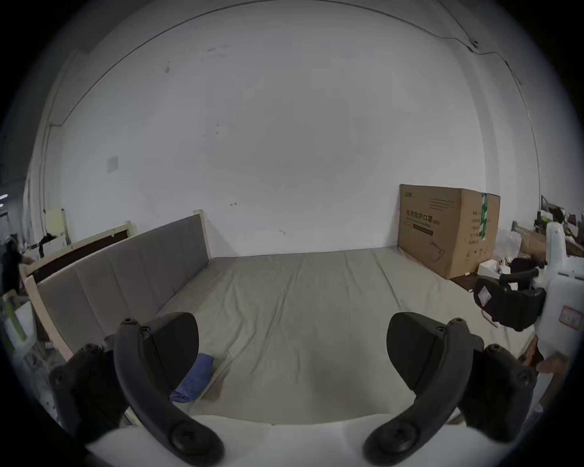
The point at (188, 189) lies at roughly 112 centimeters from the camera.
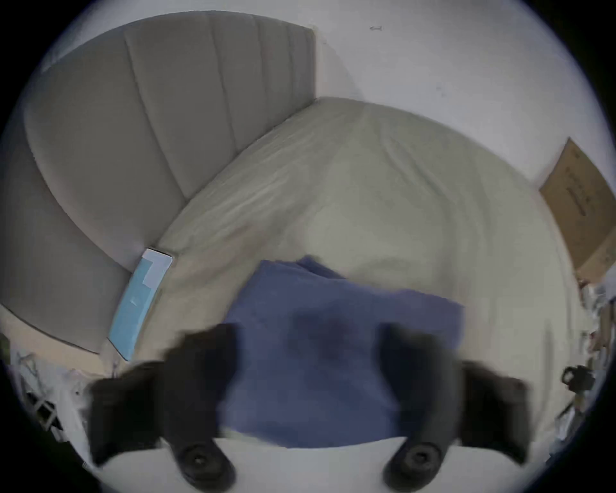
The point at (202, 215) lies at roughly 24 centimeters from the camera.
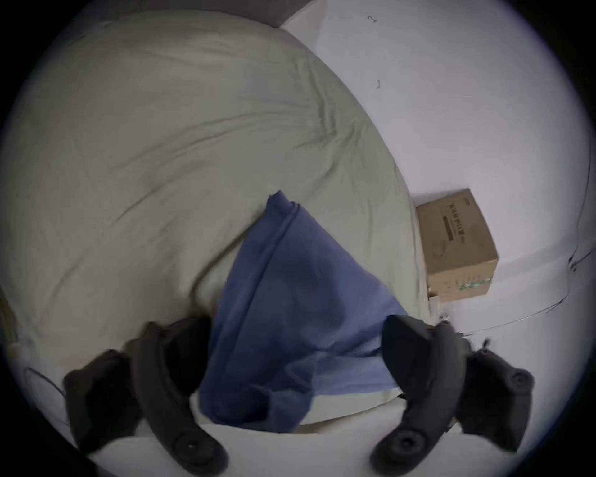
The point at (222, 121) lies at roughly 11 centimeters from the camera.
